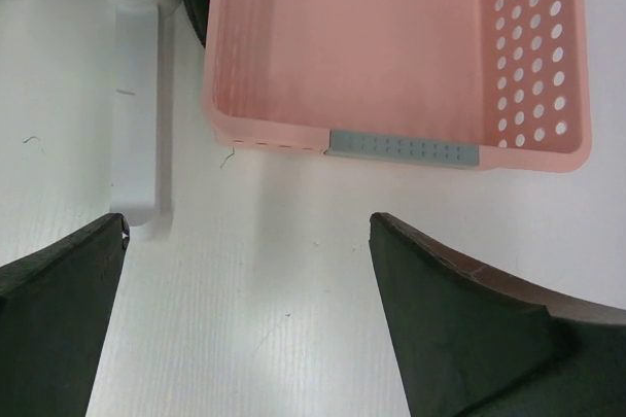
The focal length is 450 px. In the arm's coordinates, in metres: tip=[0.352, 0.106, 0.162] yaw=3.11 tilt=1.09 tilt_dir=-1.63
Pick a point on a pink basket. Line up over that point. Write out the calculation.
Pink basket: at (395, 38)
Spot straight below the gripper: (235, 242)
Offset right in the image ≈ 0.115 m
Offset up in the image ≈ 0.148 m
Image right, in the arm's axes = (cos(yaw), sin(yaw)) = (cos(3.11), sin(3.11)) = (-1.000, 0.032)
Image up, in the arm's axes = (-sin(yaw), cos(yaw)) = (-0.032, -1.000)
Move = offset right × image right + offset up × image up = 0.115 × (-1.000, 0.032) + 0.148 × (-0.032, -1.000) = (-0.120, -0.144) m
New position = tip + move = (0.352, 0.106) + (-0.120, -0.144) = (0.232, -0.038) m
Length of the move = √((-0.120)² + (-0.144)²) = 0.187 m
Lined up before the move (within 0.02 m)? 0.187 ≥ 0.02, so no
